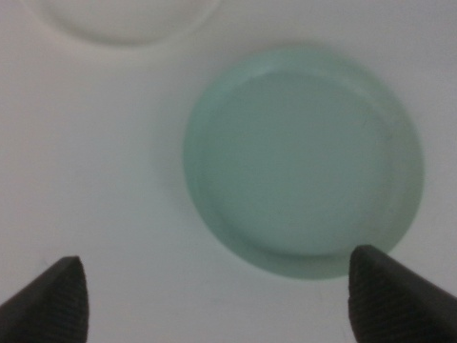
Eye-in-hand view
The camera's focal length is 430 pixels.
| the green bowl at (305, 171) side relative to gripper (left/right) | right |
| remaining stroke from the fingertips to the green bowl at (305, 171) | 0.22 m |
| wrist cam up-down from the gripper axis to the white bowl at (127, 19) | 0.06 m up |
